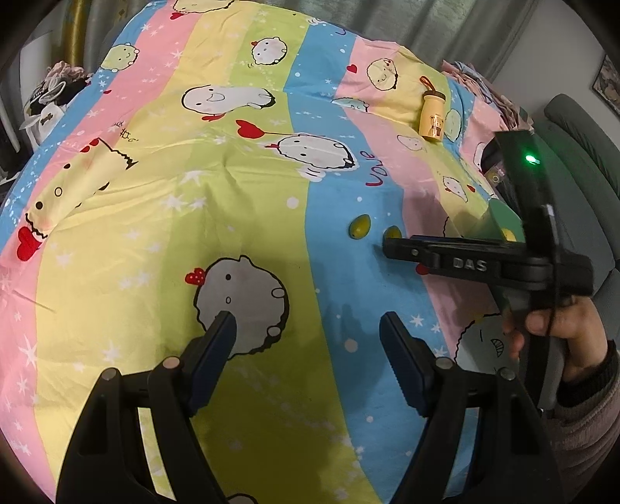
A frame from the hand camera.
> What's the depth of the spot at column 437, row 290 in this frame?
21.7 cm.
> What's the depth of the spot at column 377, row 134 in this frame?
38.6 cm.
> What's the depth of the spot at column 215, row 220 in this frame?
16.7 cm.
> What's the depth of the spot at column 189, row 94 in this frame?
30.3 cm.
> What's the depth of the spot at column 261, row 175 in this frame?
20.4 cm.
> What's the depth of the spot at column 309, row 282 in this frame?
18.6 cm.
